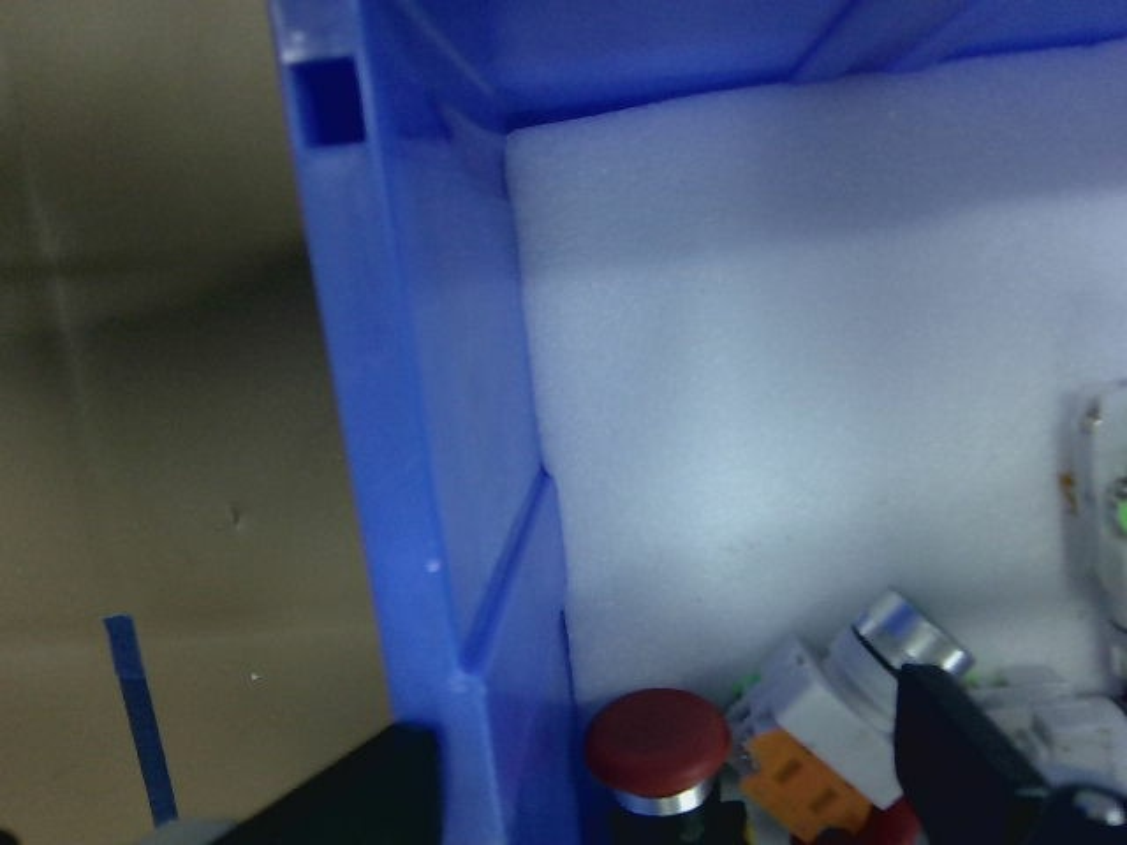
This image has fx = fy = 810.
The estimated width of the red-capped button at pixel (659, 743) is 3.7 cm.
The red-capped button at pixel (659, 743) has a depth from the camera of 20.6 cm.
